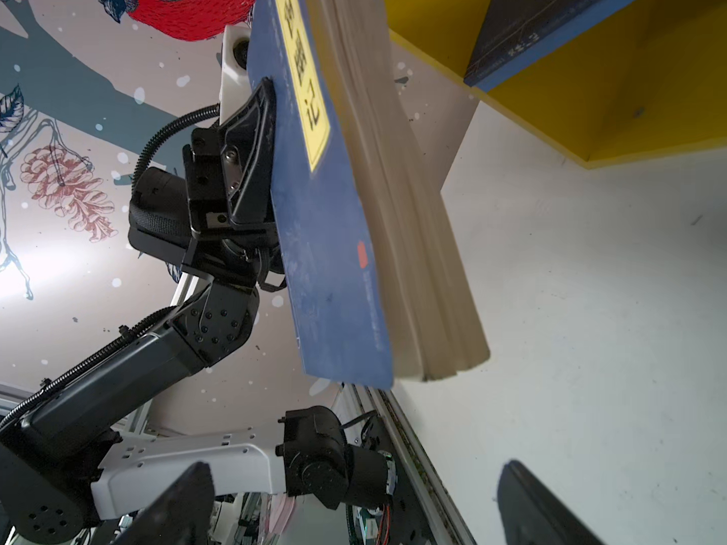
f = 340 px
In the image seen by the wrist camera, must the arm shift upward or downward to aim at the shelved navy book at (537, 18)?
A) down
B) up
B) up

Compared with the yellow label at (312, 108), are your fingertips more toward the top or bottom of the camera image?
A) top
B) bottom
B) bottom

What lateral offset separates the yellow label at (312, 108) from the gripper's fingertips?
left 1.4cm

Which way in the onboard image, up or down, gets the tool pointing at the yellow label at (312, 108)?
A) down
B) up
B) up

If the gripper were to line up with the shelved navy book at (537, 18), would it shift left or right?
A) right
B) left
A) right

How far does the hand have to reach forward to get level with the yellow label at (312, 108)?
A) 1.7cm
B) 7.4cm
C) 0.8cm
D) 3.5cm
B) 7.4cm

